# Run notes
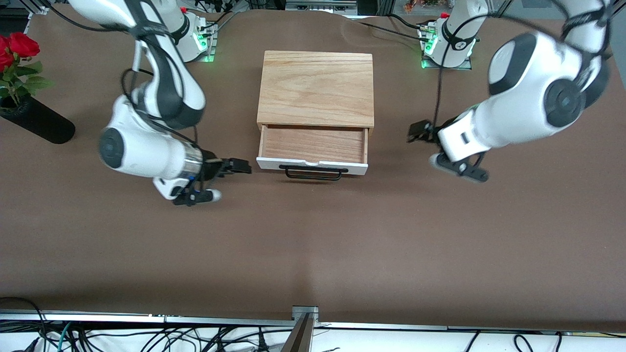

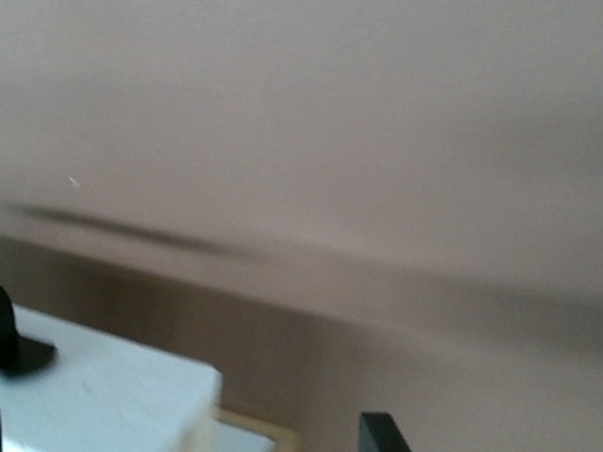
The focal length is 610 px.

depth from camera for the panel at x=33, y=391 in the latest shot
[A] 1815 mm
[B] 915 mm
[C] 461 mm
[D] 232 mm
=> D
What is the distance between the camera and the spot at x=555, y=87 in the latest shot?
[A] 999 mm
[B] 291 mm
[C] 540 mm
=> B
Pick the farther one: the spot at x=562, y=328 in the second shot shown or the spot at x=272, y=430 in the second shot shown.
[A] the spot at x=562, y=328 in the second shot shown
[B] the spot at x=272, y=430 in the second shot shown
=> B
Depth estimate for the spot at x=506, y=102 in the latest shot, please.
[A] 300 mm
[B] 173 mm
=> A
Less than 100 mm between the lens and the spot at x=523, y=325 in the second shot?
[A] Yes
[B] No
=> B
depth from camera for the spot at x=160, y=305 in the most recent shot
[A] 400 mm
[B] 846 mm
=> A
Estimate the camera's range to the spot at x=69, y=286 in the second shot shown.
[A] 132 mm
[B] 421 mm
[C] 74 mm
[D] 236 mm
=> B
